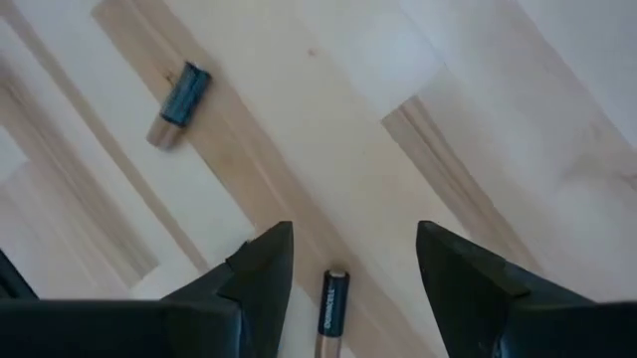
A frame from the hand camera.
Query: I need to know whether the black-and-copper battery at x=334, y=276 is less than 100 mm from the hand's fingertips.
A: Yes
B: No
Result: A
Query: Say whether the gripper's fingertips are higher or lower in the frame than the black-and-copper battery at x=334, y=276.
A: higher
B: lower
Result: A
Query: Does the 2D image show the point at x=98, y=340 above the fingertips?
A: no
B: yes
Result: A
